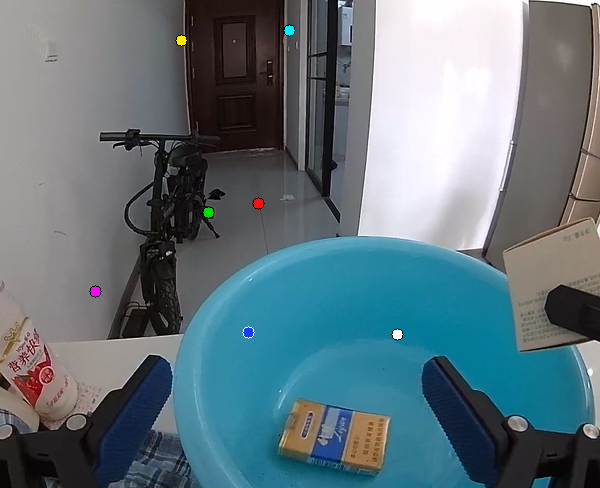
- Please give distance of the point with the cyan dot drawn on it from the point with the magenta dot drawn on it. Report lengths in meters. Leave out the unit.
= 3.37
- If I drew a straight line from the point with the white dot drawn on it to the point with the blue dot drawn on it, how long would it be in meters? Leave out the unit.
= 0.17
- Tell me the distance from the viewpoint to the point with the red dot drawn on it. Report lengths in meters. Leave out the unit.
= 2.46
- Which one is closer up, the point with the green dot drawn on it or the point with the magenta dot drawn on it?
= point with the magenta dot drawn on it
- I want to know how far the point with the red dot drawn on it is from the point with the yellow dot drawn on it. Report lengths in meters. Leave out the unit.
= 2.39
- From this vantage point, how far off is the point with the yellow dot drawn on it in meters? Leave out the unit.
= 2.81
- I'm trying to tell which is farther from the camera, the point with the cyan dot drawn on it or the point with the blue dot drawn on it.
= point with the cyan dot drawn on it
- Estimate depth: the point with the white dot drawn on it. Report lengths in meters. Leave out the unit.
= 0.31
